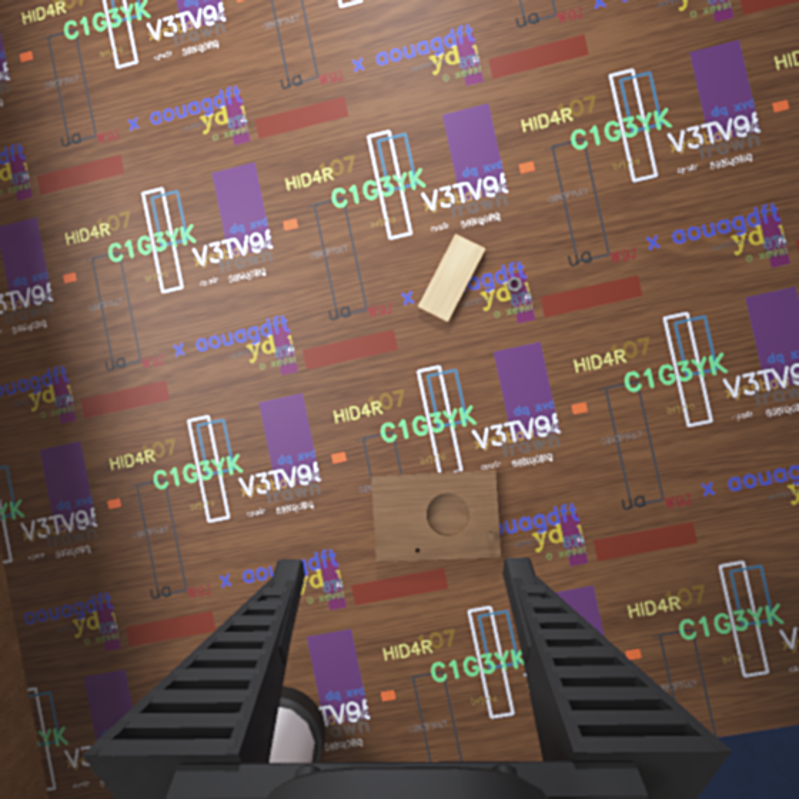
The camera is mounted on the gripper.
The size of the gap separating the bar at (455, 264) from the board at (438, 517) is 15.0 cm.
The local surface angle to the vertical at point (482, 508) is 90°.
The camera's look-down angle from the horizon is 86°.
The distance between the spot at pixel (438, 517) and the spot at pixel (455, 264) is 25.3 cm.
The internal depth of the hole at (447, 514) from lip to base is 0.8 cm.
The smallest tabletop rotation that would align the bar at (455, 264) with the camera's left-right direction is 63°.
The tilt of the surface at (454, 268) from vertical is 90°.
